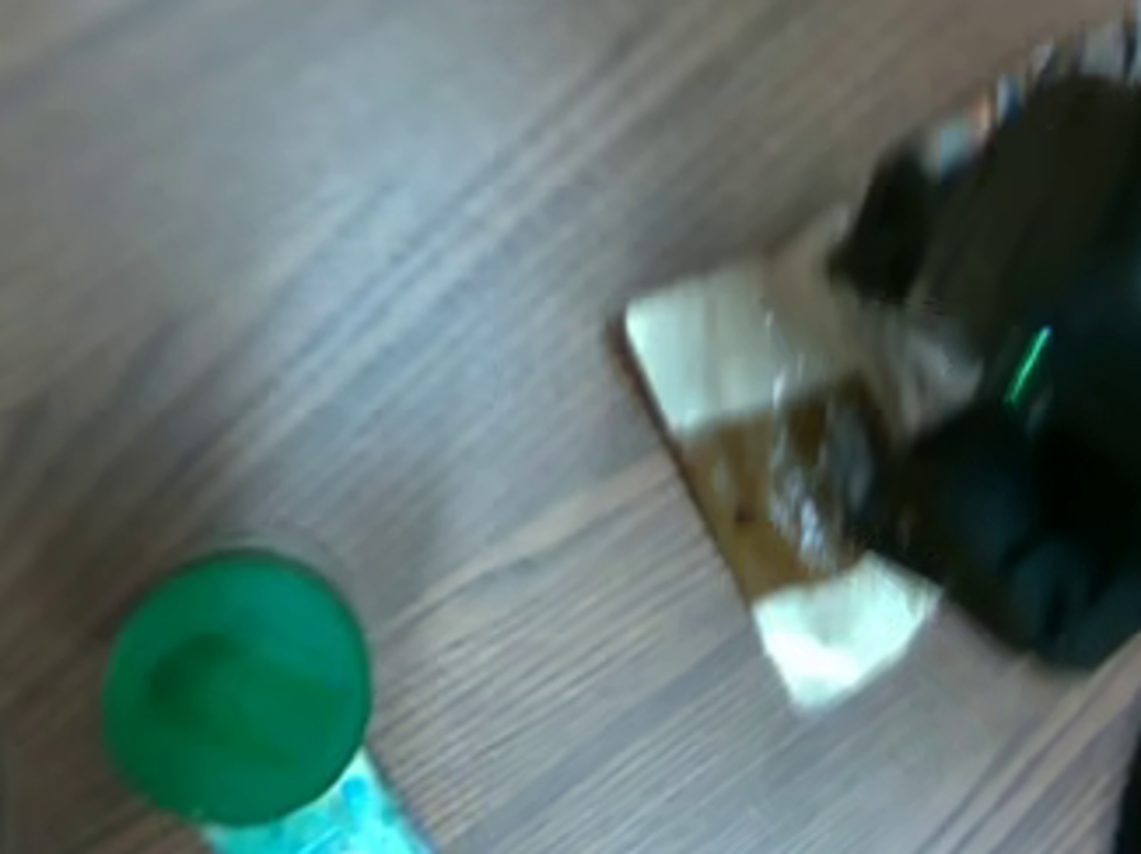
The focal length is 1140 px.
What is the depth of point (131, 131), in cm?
36.0
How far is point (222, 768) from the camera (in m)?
0.278
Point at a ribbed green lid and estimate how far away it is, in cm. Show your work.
Pixel: (239, 652)
Endpoints: (238, 551), (238, 824)
Apparent span = 824 - 551 = 273 px
Physical span ≈ 6.7 cm
Depth = focal length * physical span / apparent span = 1140 * 6.7 / 273 = 28.0 cm
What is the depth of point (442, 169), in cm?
37.7
